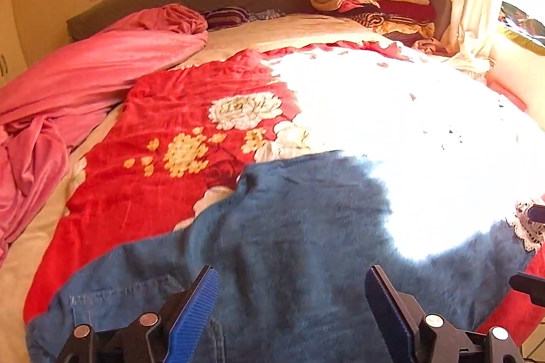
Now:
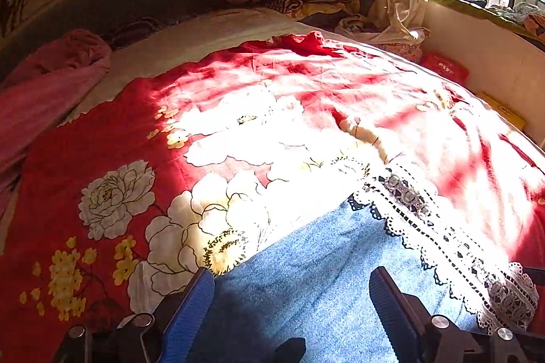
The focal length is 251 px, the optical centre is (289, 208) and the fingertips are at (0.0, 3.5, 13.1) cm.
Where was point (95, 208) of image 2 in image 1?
[225, 112]
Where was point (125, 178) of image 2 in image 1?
[256, 99]
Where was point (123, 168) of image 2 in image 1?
[252, 94]
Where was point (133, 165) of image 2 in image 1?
[260, 94]
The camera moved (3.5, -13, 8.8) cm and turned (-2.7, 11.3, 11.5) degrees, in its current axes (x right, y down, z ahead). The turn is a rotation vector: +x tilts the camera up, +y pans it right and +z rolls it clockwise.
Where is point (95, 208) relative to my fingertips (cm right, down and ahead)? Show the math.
In image 1: (225, 112)
Lens distortion: too large to triangulate
Depth ≈ 22.3 cm
Right of the camera ≈ -22.2 cm
Down from the camera ≈ -0.1 cm
From the fingertips = (right, down, depth) − fingertips = (-22.2, -0.1, 22.3) − (0.0, 3.5, 13.1) = (-22.2, -3.6, 9.2) cm
Between the fingers? no
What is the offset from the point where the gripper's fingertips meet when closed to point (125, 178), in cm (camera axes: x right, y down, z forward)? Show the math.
In image 1: (256, 99)
Lens distortion: too large to triangulate
Depth ≈ 24.4 cm
Right of the camera ≈ -18.9 cm
Down from the camera ≈ -3.5 cm
From the fingertips = (right, down, depth) − fingertips = (-18.9, -3.5, 24.4) − (0.0, 3.5, 13.1) = (-18.9, -7.0, 11.3) cm
Between the fingers? no
